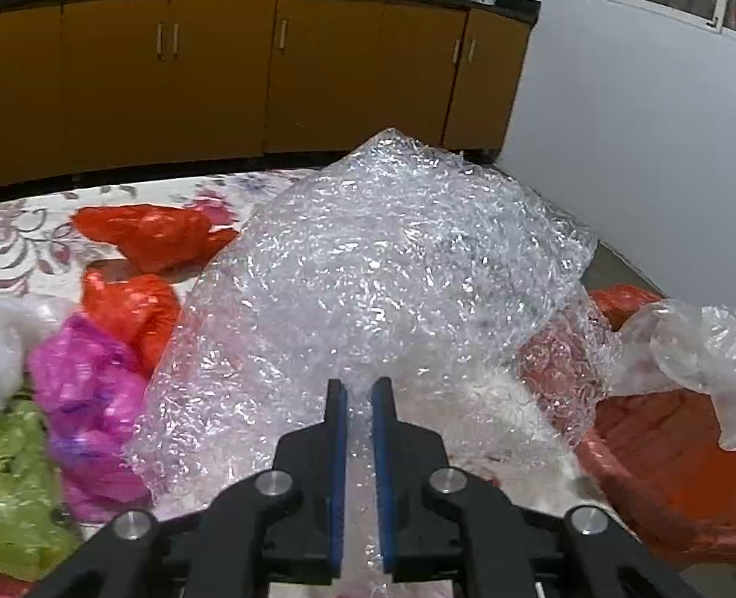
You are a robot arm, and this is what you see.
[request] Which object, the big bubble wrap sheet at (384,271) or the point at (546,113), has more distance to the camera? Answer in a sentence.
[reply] Between the big bubble wrap sheet at (384,271) and the point at (546,113), the object deeper in the scene is the point at (546,113).
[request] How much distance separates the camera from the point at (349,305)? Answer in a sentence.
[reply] Seen from the camera, the point at (349,305) lies at a depth of 13.8 cm.
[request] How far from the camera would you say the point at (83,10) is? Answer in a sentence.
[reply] From the look of it, the point at (83,10) is 106.6 cm from the camera.
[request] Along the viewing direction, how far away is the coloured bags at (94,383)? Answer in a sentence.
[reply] The distance between the lens and the coloured bags at (94,383) is 19.3 cm.
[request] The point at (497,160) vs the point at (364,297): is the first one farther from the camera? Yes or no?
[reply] Yes.
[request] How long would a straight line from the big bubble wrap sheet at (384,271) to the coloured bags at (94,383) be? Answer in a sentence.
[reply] The distance from the big bubble wrap sheet at (384,271) to the coloured bags at (94,383) is 15.5 cm.
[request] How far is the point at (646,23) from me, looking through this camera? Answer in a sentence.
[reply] In camera coordinates, the point at (646,23) has a depth of 125.2 cm.
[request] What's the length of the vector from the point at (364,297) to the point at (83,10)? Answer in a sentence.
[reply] A straight line from the point at (364,297) to the point at (83,10) would be 161.7 cm long.
